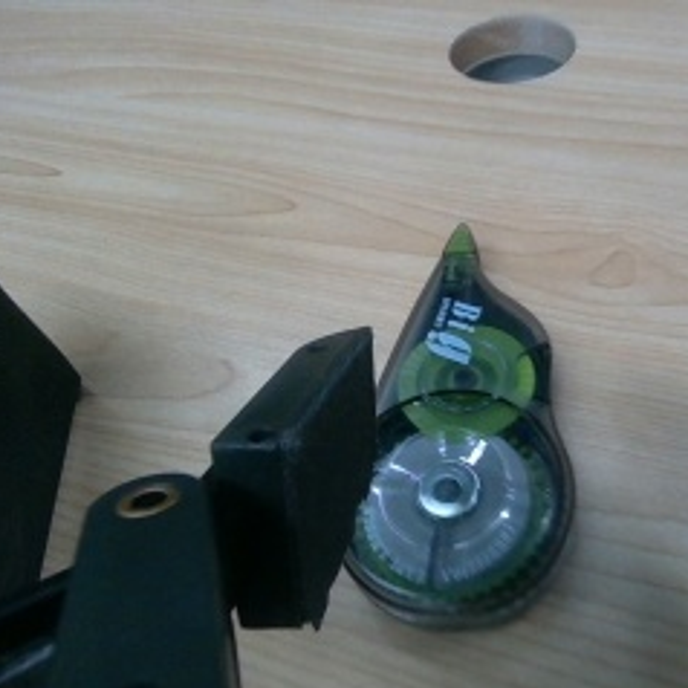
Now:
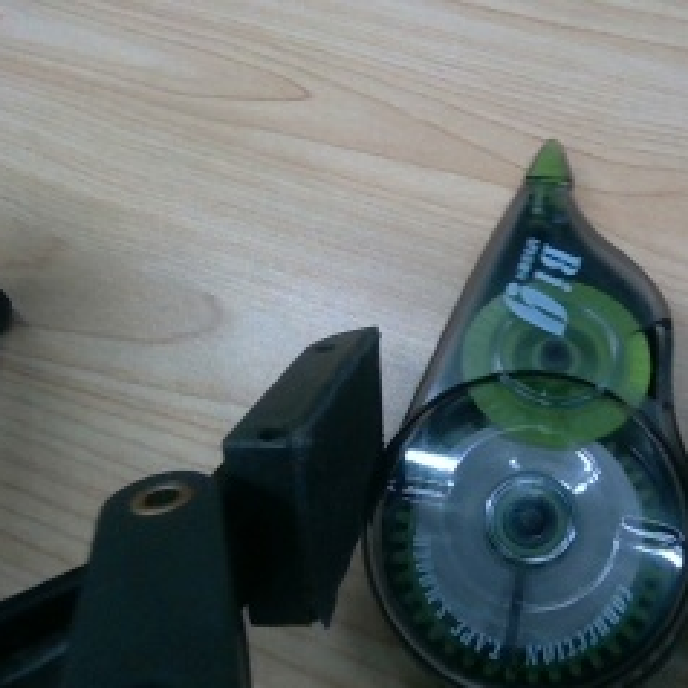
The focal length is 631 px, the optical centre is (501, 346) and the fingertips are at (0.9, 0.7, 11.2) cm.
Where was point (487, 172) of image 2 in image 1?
[430, 249]
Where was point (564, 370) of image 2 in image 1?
[472, 387]
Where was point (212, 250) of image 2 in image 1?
[226, 327]
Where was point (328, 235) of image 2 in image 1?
[311, 308]
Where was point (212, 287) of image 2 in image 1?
[227, 355]
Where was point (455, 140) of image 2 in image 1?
[406, 228]
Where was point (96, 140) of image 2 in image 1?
[137, 256]
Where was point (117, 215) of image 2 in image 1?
[155, 310]
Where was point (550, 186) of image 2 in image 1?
[460, 258]
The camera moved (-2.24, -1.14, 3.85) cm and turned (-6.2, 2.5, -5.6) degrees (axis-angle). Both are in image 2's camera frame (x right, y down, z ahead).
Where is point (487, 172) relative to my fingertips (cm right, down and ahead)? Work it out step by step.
Same point in image 1: (430, 249)
Lens distortion: small
Without the rotation = (430, 249) rotated by (6.2, -2.5, 5.6) degrees = (413, 169)
Parallax in x = 413 - 487 = -74 px
Pixels from centre = 413 - 501 = -88 px
Depth = (focal length * move right - pixels from centre * move ahead) / parallax = (631 * (-2.24) - (-88) * 3.85) / (-74) = (-1413.44 - (-338.8)) / (-74) = -1074.64 / (-74) = 14.5 cm
Right of the camera = (x - centre x) * depth / focal length = (487 - 501) * 14.5 / 631 = -0.3 cm
Down from the camera = (y - centre y) * depth / focal length = (172 - 346) * 14.5 / 631 = -4.0 cm
Offset = (right, down, depth) - fingertips = (-0.3, -4.0, 14.5) - (0.9, 0.7, 11.2) = (-1.2, -4.7, 3.3) cm
Between the fingers? no
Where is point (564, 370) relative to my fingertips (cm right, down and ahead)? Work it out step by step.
Same point in image 1: (472, 387)
Lens distortion: small
Without the rotation = (472, 387) rotated by (6.2, -2.5, 5.6) degrees = (444, 314)
Parallax in x = 444 - 564 = -120 px
Pixels from centre = 444 - 501 = -57 px
Depth = (focal length * move right - pixels from centre * move ahead) / parallax = (631 * (-2.24) - (-57) * 3.85) / (-120) = (-1413.44 - (-219.45)) / (-120) = -1193.99 / (-120) = 9.9 cm
Right of the camera = (x - centre x) * depth / focal length = (564 - 501) * 9.9 / 631 = 1.0 cm
Down from the camera = (y - centre y) * depth / focal length = (370 - 346) * 9.9 / 631 = 0.4 cm
Offset = (right, down, depth) - fingertips = (1.0, 0.4, 9.9) - (0.9, 0.7, 11.2) = (0.1, -0.3, -1.3) cm
Between the fingers? yes
